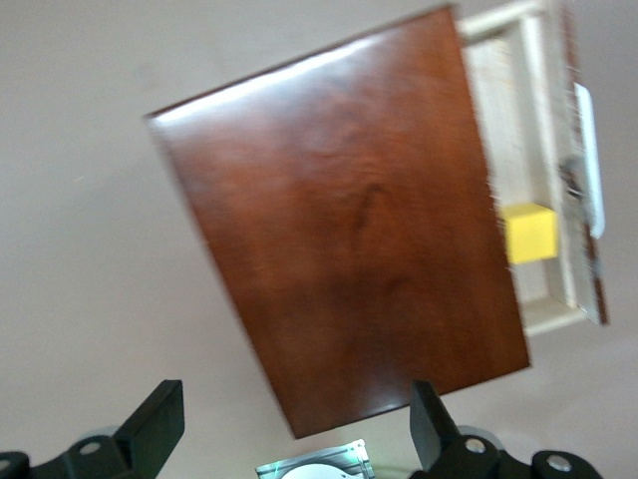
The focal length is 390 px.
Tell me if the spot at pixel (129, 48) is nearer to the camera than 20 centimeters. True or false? false
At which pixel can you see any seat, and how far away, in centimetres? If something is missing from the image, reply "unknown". unknown
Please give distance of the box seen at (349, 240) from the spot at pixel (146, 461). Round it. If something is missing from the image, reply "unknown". 25 centimeters
